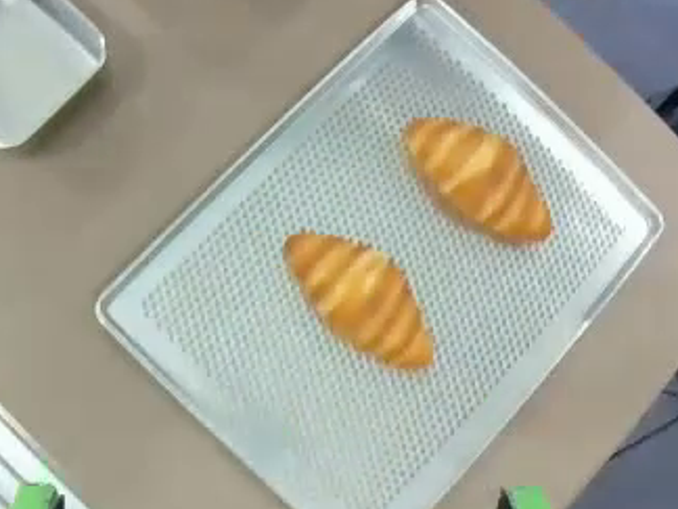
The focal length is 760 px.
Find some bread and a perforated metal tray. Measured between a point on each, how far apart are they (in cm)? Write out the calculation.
Bread: at (354, 288), depth ≈ 56.1 cm
Perforated metal tray: at (358, 440), depth ≈ 59.3 cm
Offset across the image ≈ 12.2 cm
Depth offset = 59.3 - 56.1 = 3.2 cm
Straight-line distance = √(offset across the image² + depth offset²) = √(12.2² + 3.2²) = 12.6 cm
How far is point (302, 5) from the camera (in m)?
0.64
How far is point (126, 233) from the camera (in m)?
0.61
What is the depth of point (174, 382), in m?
0.59
